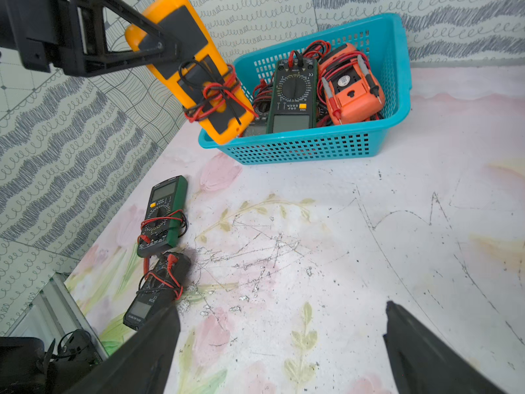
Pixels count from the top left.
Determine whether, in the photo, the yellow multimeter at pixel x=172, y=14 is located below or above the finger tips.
Above
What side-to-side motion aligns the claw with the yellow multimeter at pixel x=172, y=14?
Left 9.6 cm
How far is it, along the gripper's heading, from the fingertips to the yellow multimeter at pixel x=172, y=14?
Around 17.9 cm
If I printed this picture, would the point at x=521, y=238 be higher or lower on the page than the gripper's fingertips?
Higher
